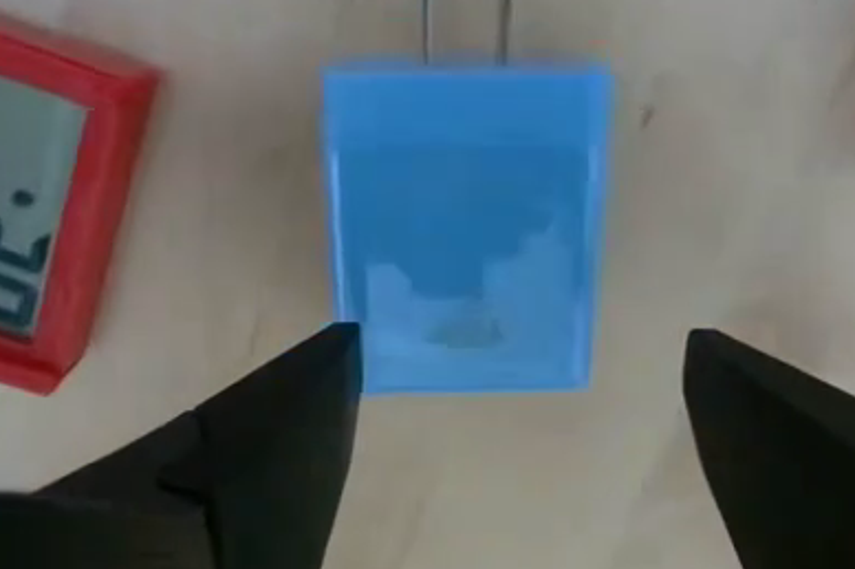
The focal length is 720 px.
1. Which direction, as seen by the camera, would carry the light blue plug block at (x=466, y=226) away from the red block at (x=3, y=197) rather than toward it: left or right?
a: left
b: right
b
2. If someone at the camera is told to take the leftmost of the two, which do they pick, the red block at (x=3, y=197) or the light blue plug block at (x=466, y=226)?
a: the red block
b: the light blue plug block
a
